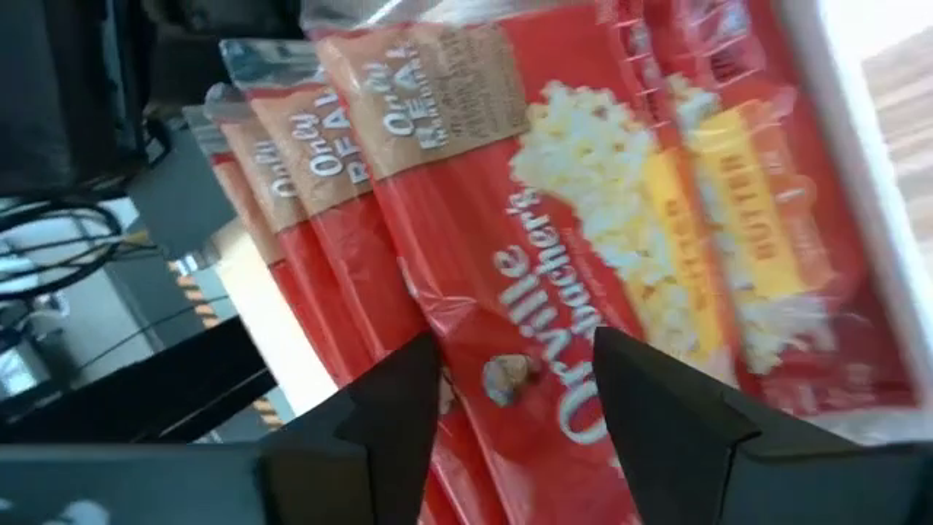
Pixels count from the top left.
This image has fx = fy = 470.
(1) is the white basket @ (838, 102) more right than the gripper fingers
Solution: yes
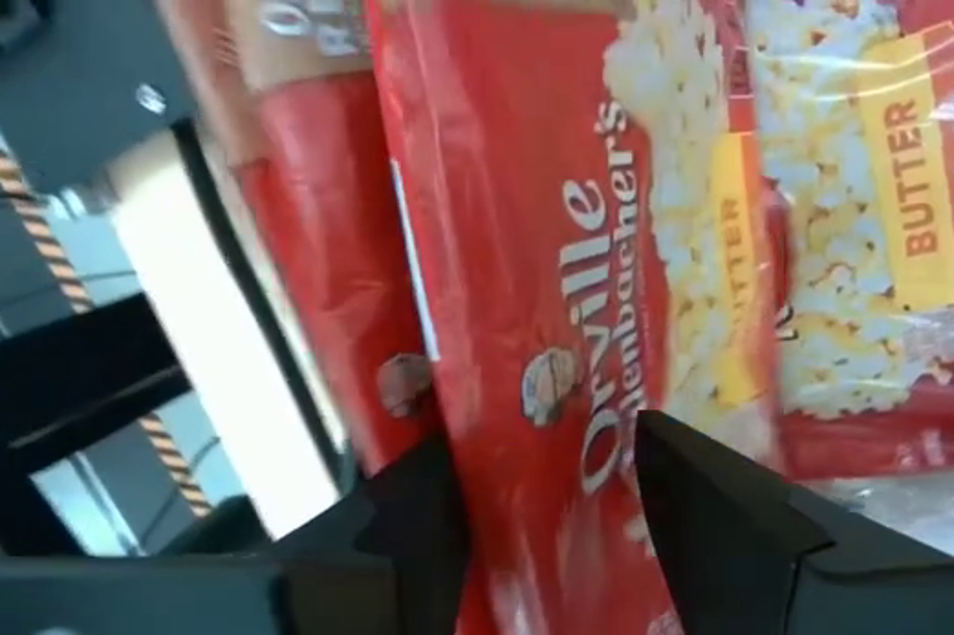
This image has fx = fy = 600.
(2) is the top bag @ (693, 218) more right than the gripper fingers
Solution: yes
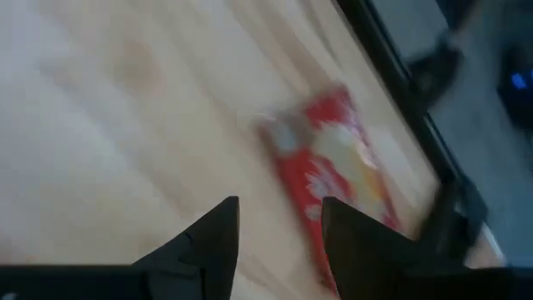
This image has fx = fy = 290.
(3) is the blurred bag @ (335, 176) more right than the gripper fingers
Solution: yes
